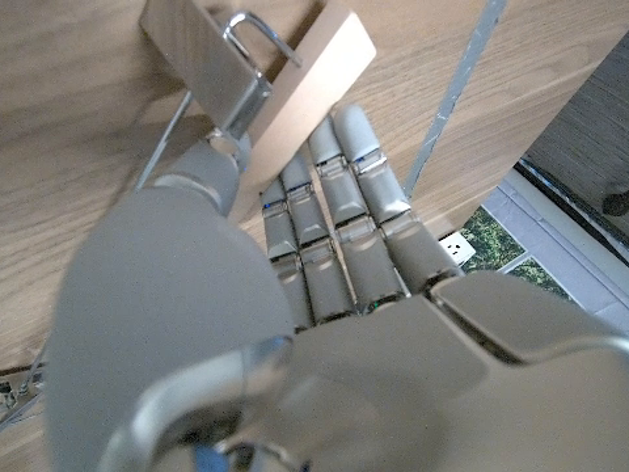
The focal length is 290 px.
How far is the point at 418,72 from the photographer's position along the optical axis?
16.0cm

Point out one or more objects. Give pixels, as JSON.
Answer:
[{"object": "small metal clip", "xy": [3, 386]}, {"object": "rod", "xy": [274, 36]}]

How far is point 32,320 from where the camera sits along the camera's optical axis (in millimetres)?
132

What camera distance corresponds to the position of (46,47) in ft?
0.248

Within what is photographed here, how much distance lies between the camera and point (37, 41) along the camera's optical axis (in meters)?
0.074

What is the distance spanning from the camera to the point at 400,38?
0.138 m

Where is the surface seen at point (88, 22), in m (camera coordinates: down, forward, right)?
(-0.055, 0.077, -0.064)

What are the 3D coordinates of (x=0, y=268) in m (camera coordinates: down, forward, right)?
(0.012, 0.107, -0.131)

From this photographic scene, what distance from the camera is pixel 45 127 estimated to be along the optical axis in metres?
0.087

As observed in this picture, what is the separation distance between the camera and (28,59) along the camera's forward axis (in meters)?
0.075

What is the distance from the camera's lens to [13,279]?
114mm

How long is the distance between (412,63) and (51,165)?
162 millimetres
